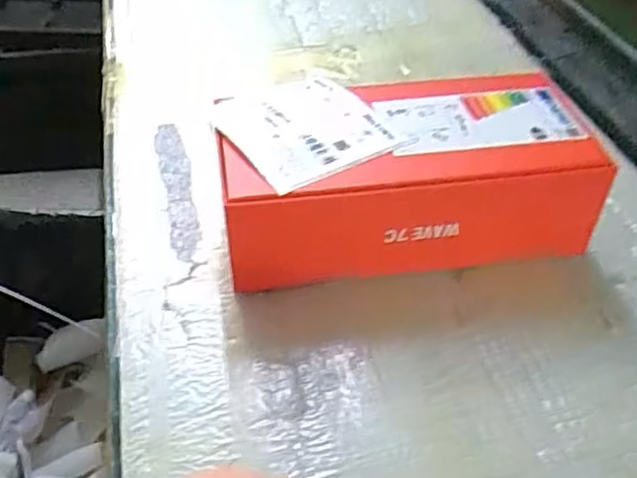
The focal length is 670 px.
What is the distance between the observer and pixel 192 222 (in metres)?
0.36

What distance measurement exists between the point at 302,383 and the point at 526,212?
0.429ft

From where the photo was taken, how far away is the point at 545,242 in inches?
12.94

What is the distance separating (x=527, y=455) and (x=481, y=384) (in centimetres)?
3.5

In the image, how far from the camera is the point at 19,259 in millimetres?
601

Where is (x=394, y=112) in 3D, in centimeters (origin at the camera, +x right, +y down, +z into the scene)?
(3.8, -6.3, 33.6)

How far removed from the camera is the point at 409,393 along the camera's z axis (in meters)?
0.28

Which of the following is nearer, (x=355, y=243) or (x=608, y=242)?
(x=355, y=243)

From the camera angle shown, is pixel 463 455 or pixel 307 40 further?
pixel 307 40

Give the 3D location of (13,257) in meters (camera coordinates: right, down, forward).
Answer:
(-0.277, 0.017, 0.600)

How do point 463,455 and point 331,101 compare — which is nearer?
point 463,455

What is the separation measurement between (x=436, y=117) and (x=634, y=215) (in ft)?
0.41

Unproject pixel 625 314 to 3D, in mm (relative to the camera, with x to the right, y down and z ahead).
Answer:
(144, 35, 316)

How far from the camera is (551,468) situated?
0.26m

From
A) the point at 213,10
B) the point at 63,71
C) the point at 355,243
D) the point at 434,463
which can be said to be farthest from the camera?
the point at 63,71

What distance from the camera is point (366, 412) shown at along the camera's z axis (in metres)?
0.27

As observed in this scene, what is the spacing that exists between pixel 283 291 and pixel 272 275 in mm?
13

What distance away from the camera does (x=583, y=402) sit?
279 millimetres

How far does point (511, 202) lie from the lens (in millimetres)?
307

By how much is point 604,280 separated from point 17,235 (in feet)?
1.57

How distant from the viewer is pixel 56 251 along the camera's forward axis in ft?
1.96

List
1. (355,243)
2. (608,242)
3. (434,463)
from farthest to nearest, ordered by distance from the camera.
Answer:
(608,242)
(355,243)
(434,463)

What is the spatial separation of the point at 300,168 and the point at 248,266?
0.05 meters
